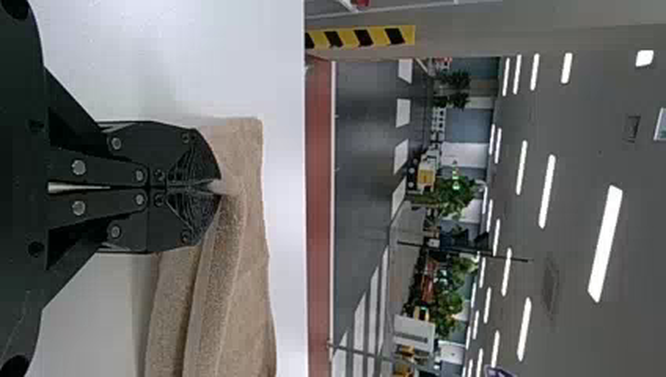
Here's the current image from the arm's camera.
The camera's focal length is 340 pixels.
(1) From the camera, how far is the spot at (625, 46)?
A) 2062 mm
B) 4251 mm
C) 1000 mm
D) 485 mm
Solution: A)
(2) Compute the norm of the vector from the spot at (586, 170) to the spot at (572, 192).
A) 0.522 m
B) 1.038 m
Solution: A)
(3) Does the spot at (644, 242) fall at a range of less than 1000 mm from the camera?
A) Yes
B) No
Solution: B)
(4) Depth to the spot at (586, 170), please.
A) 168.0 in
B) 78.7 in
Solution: A)
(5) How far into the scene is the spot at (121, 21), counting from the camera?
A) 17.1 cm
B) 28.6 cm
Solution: B)
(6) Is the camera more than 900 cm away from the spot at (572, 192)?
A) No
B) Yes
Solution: A)
